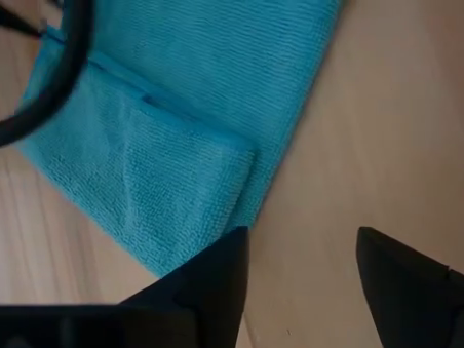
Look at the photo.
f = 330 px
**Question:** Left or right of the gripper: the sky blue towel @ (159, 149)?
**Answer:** Left, that's it.

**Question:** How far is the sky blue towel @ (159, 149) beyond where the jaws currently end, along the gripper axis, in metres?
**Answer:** Around 0.081 m to go.

